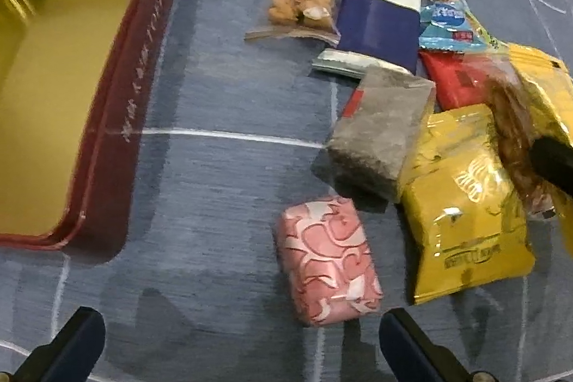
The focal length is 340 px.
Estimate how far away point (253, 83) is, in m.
0.17
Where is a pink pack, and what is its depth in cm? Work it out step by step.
Position in the image: (324, 250)
Opposite edges: (310, 201), (344, 320)
Apparent size = sqrt((344 - 310)^2 + (320 - 201)^2) = 124 px
Real size ≈ 4.9 cm
Depth = focal length * real size / apparent size = 340 * 4.9 / 124 = 13.4 cm
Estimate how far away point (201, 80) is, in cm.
17.2
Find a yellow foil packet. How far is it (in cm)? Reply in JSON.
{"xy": [460, 200], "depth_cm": 12.9}
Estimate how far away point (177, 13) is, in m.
0.19
